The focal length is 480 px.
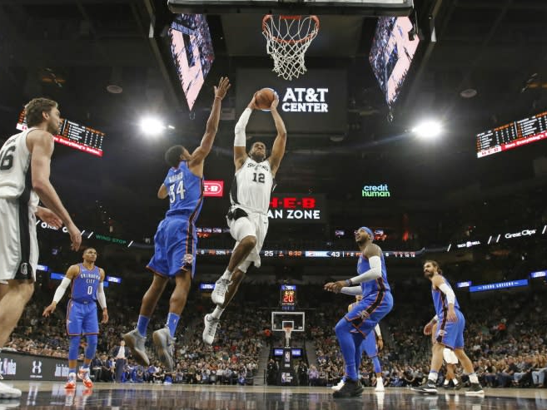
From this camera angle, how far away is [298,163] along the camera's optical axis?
27903 millimetres

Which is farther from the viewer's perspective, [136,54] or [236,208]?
[136,54]

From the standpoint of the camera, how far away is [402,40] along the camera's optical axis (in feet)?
27.0

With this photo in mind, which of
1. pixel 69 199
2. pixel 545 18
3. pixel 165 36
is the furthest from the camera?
pixel 69 199

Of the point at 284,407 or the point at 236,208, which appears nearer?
the point at 284,407

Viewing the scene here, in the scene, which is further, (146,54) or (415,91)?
(146,54)

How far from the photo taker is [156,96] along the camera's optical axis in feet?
50.7

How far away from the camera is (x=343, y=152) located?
78.3ft

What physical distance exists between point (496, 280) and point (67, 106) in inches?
1006

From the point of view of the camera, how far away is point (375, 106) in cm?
1500

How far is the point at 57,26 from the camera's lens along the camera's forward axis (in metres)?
11.9

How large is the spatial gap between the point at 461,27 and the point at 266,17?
16.0 ft

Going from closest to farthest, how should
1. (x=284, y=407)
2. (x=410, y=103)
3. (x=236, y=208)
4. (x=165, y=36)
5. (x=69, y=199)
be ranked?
1. (x=284, y=407)
2. (x=236, y=208)
3. (x=165, y=36)
4. (x=410, y=103)
5. (x=69, y=199)

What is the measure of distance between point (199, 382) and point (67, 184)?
46.8ft

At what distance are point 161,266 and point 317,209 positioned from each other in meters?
18.4

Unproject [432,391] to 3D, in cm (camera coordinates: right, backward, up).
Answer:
(231, -702, -271)

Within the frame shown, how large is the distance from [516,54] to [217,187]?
17.2m

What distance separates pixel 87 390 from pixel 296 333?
2054 cm

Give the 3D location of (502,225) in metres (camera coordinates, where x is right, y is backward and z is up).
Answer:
(13.12, -27.88, -1.20)

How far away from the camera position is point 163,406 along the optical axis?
323 centimetres

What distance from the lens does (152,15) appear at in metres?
7.39

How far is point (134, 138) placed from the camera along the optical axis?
22298 mm

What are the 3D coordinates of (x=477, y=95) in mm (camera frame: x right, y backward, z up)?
(6610, -15730, 3566)
